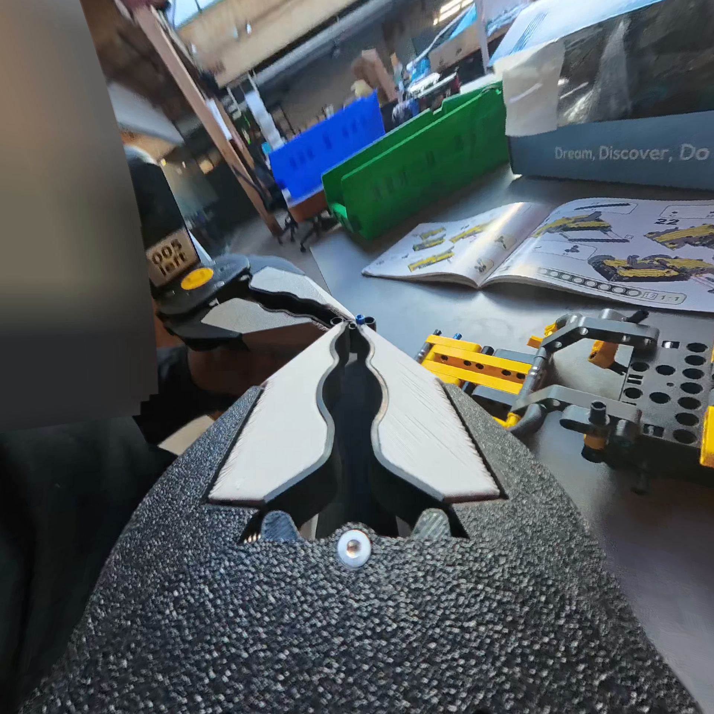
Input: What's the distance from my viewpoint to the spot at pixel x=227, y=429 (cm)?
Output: Approximately 7.9 centimeters.
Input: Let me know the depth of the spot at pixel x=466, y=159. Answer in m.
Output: Approximately 0.460 meters.
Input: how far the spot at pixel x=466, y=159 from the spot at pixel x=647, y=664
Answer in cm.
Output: Approximately 55.7 centimeters.
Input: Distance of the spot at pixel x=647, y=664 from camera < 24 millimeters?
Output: No.
